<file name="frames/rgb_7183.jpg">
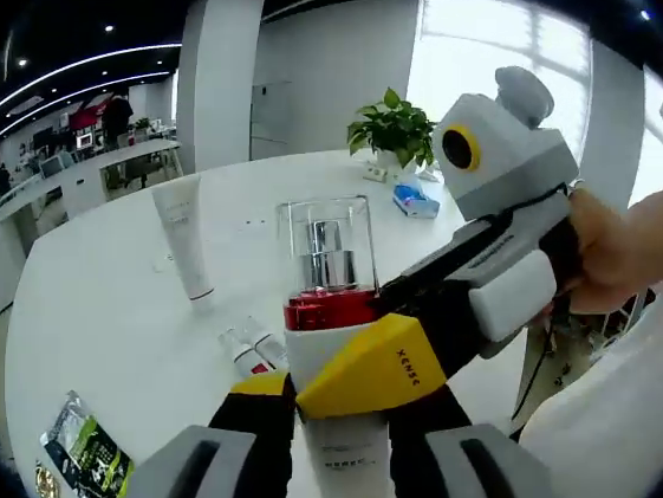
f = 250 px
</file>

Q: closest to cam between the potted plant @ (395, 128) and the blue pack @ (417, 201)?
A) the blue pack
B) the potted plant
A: A)
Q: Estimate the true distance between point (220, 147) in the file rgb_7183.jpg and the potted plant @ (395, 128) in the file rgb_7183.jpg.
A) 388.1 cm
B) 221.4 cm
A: B)
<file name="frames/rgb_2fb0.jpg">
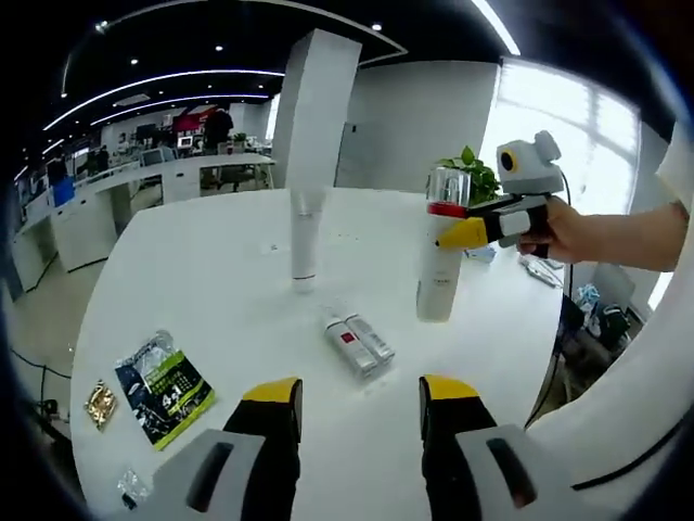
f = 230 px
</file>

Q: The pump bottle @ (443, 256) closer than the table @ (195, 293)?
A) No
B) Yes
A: B)
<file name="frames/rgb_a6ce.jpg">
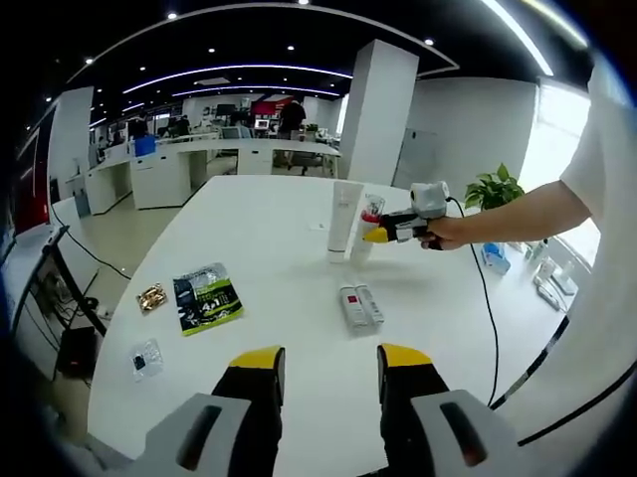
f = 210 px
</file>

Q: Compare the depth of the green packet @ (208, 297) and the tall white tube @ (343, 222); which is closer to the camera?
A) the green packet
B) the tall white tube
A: A)
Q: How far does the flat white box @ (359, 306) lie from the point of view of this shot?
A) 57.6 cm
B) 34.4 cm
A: B)
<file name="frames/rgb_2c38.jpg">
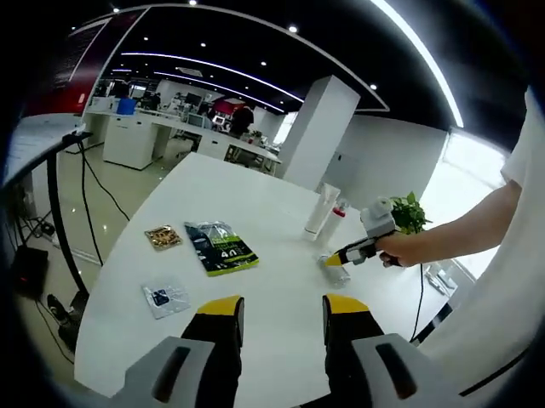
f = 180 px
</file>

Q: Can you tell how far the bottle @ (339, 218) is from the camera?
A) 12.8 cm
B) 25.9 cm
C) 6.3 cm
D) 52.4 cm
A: D)
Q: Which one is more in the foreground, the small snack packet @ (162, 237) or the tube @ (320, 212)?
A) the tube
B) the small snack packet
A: B)
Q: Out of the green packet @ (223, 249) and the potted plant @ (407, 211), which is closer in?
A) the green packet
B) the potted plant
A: A)
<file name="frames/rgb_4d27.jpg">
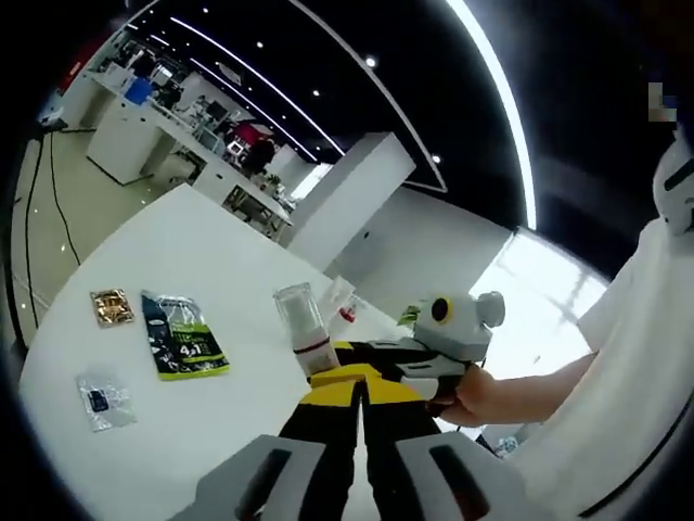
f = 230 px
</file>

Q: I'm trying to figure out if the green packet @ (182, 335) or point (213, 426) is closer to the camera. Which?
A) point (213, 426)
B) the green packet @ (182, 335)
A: A)
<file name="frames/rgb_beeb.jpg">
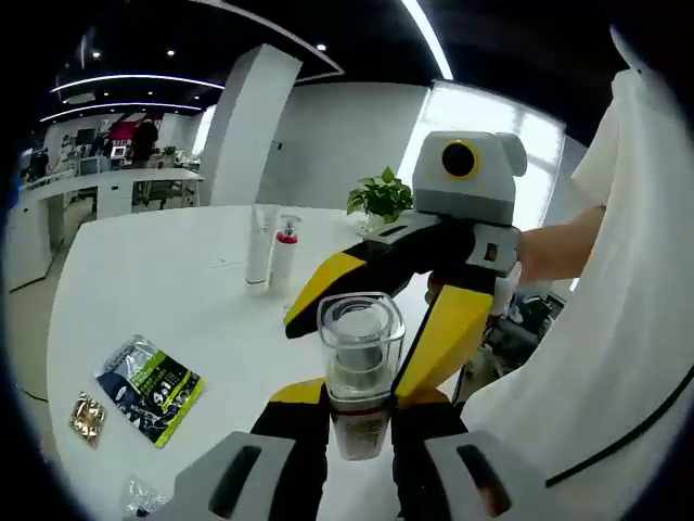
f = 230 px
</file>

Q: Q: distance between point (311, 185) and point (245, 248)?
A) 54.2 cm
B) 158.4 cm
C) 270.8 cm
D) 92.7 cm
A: C)
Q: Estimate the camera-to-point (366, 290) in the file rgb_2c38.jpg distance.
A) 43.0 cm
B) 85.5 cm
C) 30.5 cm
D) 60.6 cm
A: A)
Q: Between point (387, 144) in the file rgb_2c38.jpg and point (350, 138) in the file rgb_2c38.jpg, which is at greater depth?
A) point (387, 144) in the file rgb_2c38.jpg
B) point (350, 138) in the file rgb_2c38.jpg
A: B)
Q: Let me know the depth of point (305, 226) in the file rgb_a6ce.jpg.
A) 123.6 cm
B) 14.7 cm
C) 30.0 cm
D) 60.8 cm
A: D)
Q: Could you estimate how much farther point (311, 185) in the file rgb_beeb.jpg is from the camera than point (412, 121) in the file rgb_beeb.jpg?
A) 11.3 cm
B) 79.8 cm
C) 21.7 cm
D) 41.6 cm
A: B)
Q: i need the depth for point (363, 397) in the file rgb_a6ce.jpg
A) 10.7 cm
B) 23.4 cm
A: B)
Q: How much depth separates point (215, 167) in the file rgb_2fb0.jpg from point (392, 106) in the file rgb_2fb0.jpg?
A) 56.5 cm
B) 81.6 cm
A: B)
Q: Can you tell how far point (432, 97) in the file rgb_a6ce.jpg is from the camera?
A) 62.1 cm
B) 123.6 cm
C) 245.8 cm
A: C)
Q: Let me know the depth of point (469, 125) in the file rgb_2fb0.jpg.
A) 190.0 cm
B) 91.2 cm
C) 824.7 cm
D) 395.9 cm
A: A)
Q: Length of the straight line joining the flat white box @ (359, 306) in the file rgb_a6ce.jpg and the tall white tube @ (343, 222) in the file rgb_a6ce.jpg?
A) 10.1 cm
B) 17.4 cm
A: B)
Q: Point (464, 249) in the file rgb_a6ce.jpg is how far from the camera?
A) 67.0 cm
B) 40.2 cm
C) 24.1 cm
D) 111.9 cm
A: A)
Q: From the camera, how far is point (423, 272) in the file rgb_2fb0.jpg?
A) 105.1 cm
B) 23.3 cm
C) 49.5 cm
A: B)
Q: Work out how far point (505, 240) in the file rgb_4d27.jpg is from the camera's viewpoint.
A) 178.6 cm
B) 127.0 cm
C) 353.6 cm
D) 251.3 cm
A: D)
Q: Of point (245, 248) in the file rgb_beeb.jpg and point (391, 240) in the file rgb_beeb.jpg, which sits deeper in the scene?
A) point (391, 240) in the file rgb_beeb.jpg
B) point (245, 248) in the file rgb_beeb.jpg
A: B)
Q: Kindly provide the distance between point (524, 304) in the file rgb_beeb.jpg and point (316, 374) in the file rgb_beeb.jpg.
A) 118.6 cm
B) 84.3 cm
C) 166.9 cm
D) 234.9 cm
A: C)
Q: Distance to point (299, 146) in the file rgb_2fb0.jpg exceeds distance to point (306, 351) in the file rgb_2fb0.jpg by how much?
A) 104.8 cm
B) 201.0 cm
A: B)
